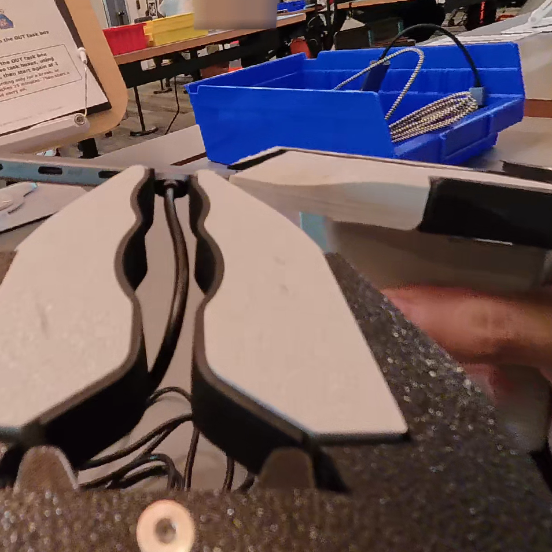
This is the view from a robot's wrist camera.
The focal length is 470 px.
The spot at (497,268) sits 154 mm from the camera.
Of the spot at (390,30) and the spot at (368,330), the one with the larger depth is the spot at (390,30).
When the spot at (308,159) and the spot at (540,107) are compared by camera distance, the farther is the spot at (540,107).
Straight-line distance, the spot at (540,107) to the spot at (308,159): 587 mm.
